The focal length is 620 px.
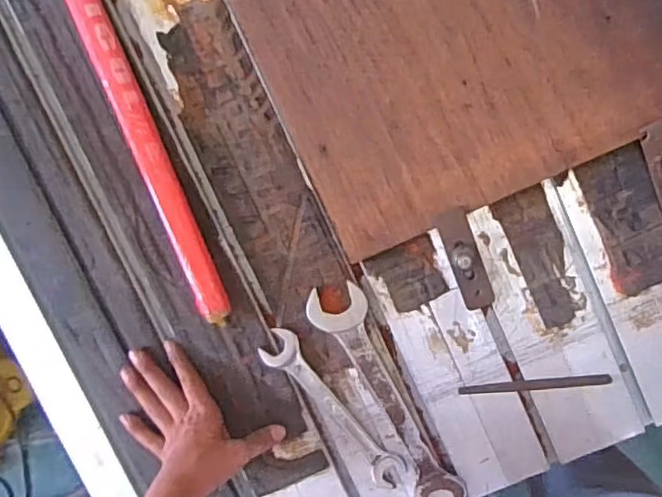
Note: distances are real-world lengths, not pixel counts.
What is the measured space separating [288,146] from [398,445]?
31.1 centimetres

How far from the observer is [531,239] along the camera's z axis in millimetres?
567

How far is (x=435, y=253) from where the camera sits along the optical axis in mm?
585

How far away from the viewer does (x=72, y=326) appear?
25.86 inches

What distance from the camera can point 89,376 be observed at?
0.663 meters

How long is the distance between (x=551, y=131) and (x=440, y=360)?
24.1cm

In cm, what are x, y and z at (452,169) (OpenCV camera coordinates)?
(11.5, -7.3, 56.6)

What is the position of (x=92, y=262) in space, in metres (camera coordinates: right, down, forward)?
(-0.227, 0.016, 0.654)

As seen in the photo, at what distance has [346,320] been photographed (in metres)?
0.598

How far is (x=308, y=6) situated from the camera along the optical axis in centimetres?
58.2

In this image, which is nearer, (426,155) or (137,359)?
(426,155)

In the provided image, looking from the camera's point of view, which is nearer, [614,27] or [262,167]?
[614,27]

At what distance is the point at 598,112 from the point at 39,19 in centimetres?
52.7

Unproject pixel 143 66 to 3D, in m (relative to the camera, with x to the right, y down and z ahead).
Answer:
(-0.171, -0.170, 0.636)

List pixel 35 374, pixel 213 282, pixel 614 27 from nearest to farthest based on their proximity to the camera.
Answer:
pixel 614 27, pixel 213 282, pixel 35 374

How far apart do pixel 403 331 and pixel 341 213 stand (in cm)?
13.0

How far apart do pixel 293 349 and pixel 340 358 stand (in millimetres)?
47

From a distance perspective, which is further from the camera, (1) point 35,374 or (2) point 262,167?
(1) point 35,374

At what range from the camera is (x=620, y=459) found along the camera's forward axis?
0.761m

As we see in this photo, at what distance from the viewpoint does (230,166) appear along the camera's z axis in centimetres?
61.8

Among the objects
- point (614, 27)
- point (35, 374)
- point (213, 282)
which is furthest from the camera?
point (35, 374)

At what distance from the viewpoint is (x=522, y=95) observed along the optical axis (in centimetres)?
54.8

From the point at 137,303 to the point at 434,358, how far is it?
29.9 cm
